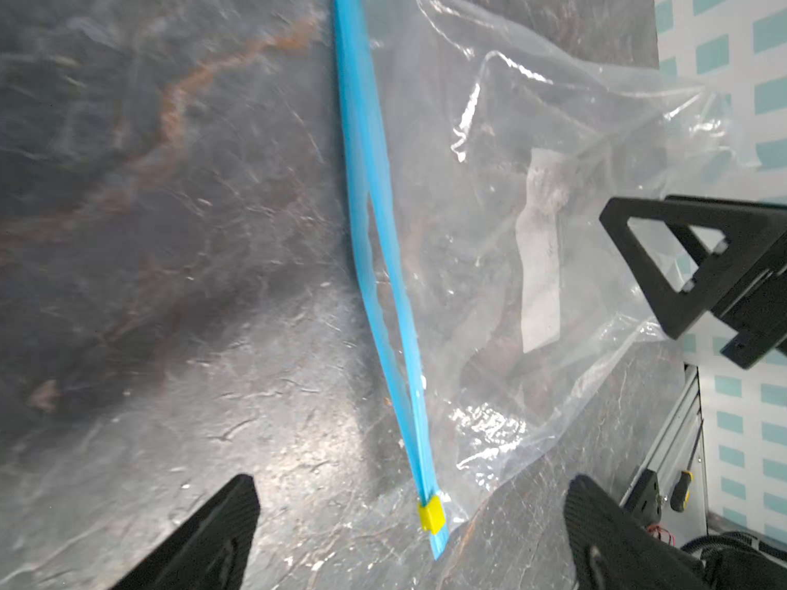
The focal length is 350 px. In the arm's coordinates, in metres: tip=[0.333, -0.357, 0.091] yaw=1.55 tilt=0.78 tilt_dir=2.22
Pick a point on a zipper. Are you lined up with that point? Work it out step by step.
Zipper: pixel (373, 242)
Where the gripper would land if lowered vertically: (298, 419)
Offset right in the image ≈ 0.038 m
Offset up in the image ≈ 0.077 m
Image right, in the arm's axes = (cos(yaw), sin(yaw)) = (cos(1.55), sin(1.55)) = (0.021, 1.000)
Image up, in the arm's axes = (-sin(yaw), cos(yaw)) = (-1.000, 0.021)
Move = offset right · image right + offset up · image up = 0.038 · (0.021, 1.000) + 0.077 · (-1.000, 0.021) = (-0.076, 0.040) m
New position = tip + move = (0.333, -0.357) + (-0.076, 0.040) = (0.257, -0.317) m
Length of the move = √((-0.076)² + 0.040²) = 0.086 m
Lined up (within 0.02 m)? 0.086 ≥ 0.02, so no
